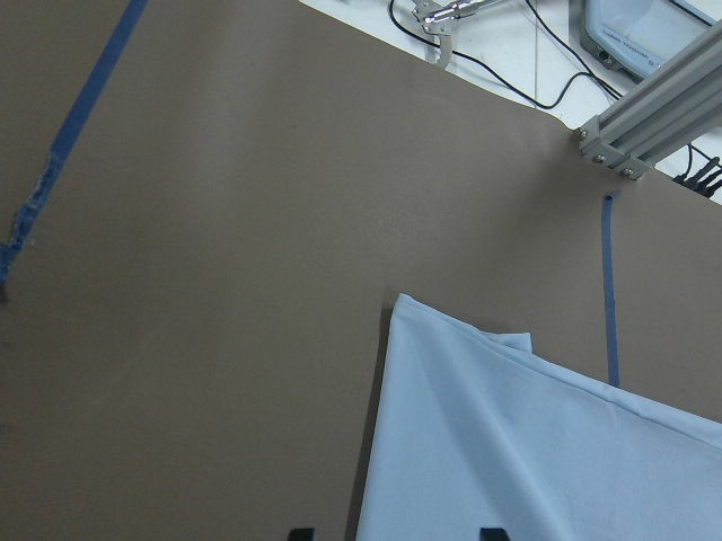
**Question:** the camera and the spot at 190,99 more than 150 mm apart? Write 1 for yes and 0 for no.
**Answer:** 1

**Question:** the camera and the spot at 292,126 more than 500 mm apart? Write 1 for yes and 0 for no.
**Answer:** 0

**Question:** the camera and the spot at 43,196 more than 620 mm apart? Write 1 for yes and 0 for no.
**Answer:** 0

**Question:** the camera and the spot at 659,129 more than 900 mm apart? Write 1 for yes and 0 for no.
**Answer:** 0

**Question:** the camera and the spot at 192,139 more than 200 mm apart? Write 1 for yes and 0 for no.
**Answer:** 1

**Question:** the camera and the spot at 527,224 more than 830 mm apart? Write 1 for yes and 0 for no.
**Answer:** 0

